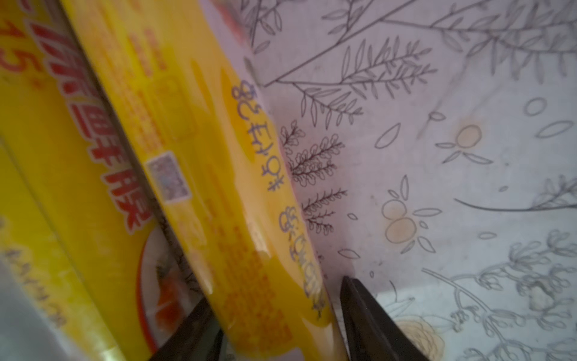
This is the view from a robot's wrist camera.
Q: Left/right offset of the yellow plastic wrap roll @ (85, 251) with respect to the end effector (centimeters)? Roughly is fine. Just the number. Use signs: + is right.
A: -7
Q: in gripper frame, up/down to the yellow plastic wrap roll @ (85, 251) (centimeters)? Roughly is fine. Just the number. Use signs: + is down.
A: -4
